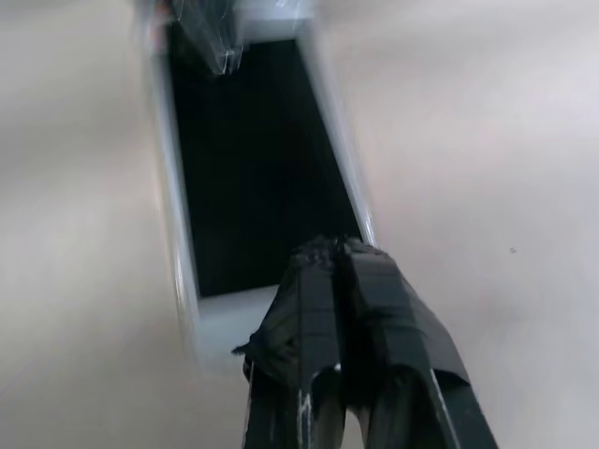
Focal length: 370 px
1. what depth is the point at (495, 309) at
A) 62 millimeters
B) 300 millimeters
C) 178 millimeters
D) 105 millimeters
D) 105 millimeters
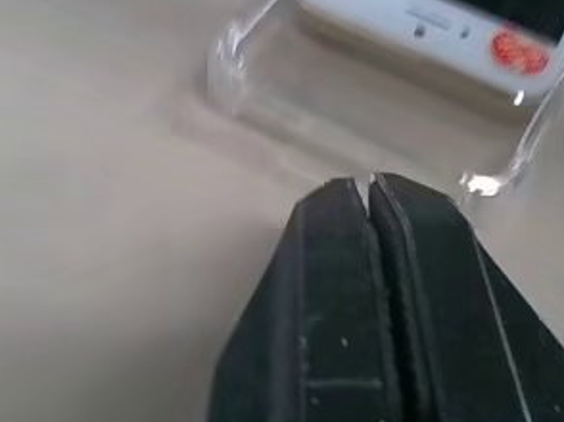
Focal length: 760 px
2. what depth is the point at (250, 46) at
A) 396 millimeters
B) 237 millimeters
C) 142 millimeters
C) 142 millimeters
